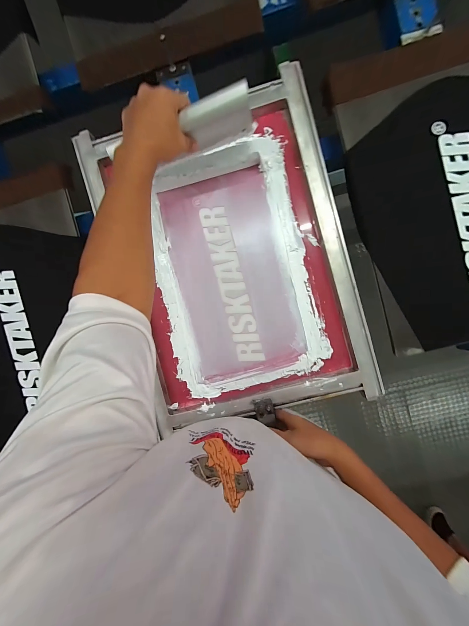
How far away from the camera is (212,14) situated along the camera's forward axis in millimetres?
485

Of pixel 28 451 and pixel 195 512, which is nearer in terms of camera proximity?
pixel 28 451

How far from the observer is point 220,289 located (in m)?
0.50

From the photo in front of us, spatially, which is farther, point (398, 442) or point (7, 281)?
point (398, 442)

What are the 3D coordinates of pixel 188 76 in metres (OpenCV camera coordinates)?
(-0.099, -0.503, 0.487)

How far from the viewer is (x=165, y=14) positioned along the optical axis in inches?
19.15

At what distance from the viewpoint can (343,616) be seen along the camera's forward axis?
157 millimetres

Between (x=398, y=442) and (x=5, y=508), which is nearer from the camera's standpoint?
(x=5, y=508)

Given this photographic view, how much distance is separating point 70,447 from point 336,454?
1.191 ft

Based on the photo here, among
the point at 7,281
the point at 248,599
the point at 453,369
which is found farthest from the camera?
the point at 453,369

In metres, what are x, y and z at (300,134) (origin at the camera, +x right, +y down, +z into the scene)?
(0.125, -0.339, 0.435)

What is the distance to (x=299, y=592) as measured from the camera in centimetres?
16.2

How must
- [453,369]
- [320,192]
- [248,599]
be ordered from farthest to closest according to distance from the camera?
1. [453,369]
2. [320,192]
3. [248,599]

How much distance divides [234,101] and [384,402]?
1.53m

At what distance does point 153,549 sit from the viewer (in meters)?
0.14

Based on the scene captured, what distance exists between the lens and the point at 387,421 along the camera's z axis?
128.4cm

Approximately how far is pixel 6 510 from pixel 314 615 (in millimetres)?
203

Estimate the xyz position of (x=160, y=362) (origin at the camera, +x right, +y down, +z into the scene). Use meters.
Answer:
(-0.167, 0.111, 0.512)

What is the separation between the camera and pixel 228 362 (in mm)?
503

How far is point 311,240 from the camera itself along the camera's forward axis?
1.573ft

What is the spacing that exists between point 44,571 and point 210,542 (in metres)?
0.10

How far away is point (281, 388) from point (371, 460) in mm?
1313

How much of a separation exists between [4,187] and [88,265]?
1.688 ft
